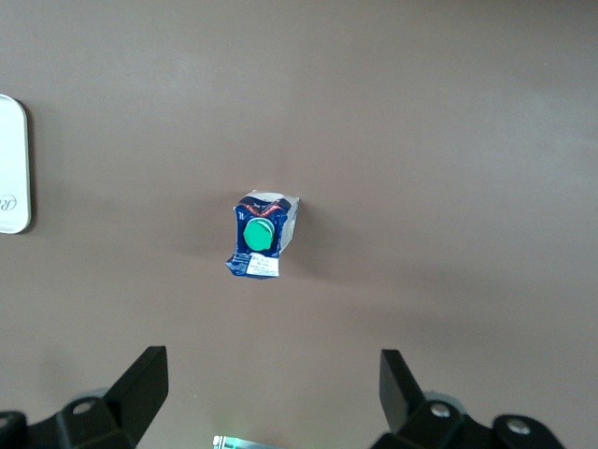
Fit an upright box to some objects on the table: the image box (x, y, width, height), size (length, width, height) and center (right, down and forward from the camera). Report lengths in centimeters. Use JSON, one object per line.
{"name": "blue milk carton", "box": [226, 191, 73, 88], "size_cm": [8.0, 6.4, 20.6], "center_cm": [-3.8, -0.2, 48.4]}

